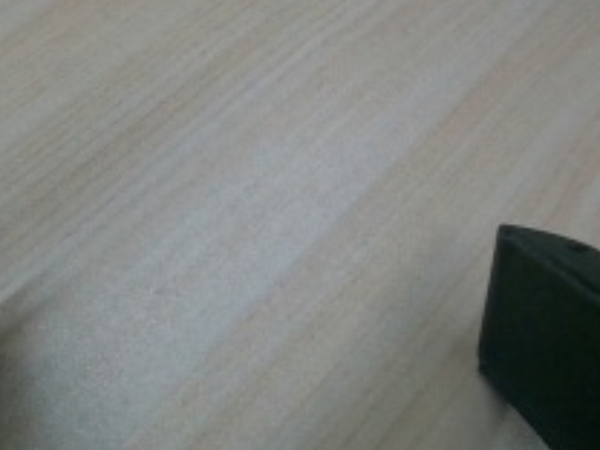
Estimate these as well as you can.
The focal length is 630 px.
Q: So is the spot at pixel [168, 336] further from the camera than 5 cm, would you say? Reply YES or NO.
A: YES
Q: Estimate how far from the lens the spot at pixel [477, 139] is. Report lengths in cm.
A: 13 cm
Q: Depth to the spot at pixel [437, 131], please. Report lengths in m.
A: 0.13 m
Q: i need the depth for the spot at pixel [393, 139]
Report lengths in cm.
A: 13 cm
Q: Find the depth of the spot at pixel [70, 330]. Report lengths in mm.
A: 100 mm
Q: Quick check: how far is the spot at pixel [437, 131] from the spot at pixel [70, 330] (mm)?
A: 81 mm
